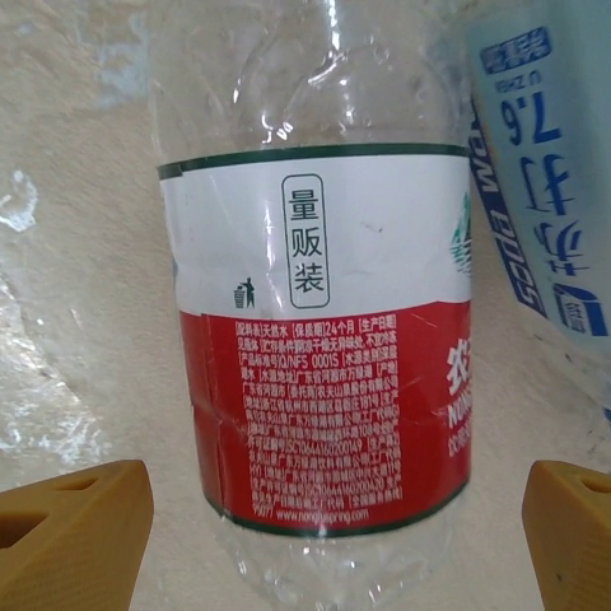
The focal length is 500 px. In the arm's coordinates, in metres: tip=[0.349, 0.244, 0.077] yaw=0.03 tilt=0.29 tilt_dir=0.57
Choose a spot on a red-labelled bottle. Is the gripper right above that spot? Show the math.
Red-labelled bottle: at (313, 383)
Going straight down, the gripper lands at: (337, 483)
Gap right in the picture: about -0.005 m
Gap up in the picture: about 0.023 m
Picture right, in the arm's axes = (cos(yaw), sin(yaw)) = (cos(0.03), sin(0.03)) = (1.000, 0.030)
Picture up, in the arm's axes = (-sin(yaw), cos(yaw)) = (-0.030, 1.000)
Move = gap right * picture right + gap up * picture up = -0.005 * (1.000, 0.030) + 0.023 * (-0.030, 1.000) = (-0.006, 0.023) m
Target = tip + move = (0.349, 0.244) + (-0.006, 0.023) = (0.343, 0.267) m
Distance to move = sqrt((-0.006)^2 + 0.023^2) = 0.024 m
Lined up (within 0.02 m)? 0.024 >= 0.02, so no
